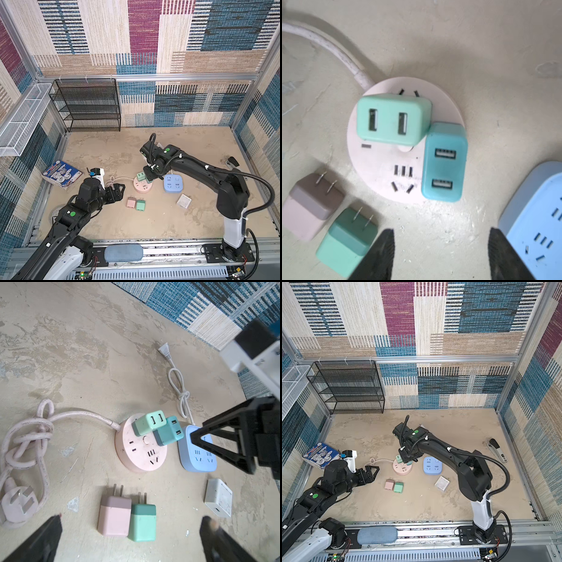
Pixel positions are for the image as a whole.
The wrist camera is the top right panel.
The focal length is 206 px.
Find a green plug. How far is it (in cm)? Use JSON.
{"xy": [347, 239], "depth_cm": 19.1}
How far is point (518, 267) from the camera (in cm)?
7.1
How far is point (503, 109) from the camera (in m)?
0.189
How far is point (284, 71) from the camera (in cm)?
19.7
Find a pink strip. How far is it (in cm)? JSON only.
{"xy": [375, 162], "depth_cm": 17.5}
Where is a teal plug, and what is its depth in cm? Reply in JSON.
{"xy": [443, 162], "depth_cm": 12.3}
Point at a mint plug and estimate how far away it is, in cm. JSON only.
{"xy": [390, 119], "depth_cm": 12.1}
